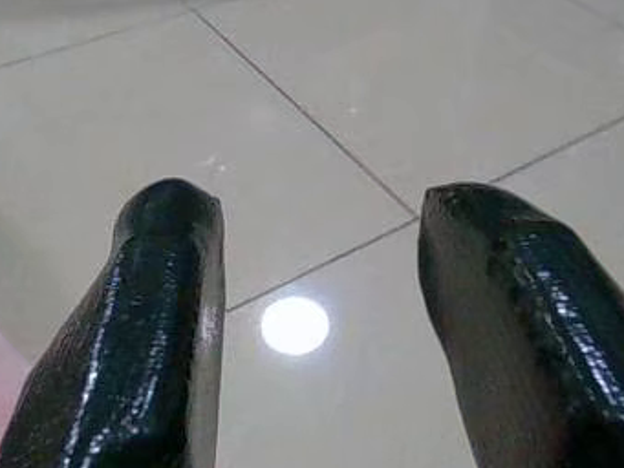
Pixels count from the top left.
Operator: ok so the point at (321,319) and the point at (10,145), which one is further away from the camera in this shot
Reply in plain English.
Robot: Between the point at (321,319) and the point at (10,145), the one lying at greater depth is the point at (10,145).
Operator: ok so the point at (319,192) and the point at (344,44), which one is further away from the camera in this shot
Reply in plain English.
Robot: Between the point at (319,192) and the point at (344,44), the one lying at greater depth is the point at (344,44).
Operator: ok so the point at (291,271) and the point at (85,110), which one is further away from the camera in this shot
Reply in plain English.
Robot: Between the point at (291,271) and the point at (85,110), the one lying at greater depth is the point at (85,110).
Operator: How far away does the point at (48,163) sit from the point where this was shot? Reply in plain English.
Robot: The point at (48,163) is at a depth of 830 millimetres.
